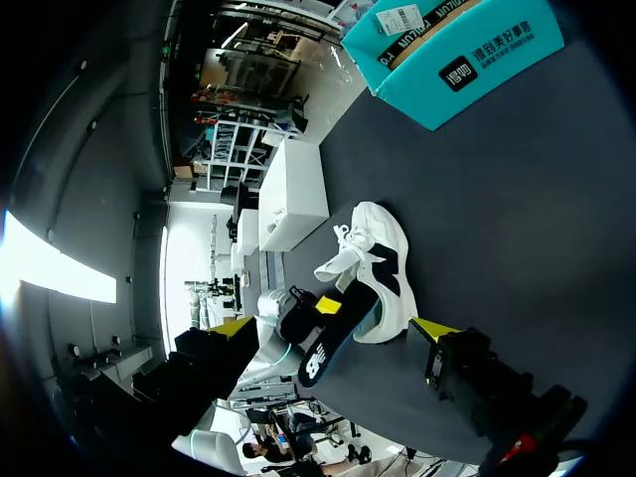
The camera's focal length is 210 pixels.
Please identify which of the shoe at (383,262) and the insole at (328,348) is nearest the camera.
the insole
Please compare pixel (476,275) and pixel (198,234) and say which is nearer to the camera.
pixel (476,275)
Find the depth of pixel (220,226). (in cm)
438cm
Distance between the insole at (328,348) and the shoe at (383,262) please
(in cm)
18cm
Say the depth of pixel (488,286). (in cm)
24cm
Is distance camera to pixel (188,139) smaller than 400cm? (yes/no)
yes
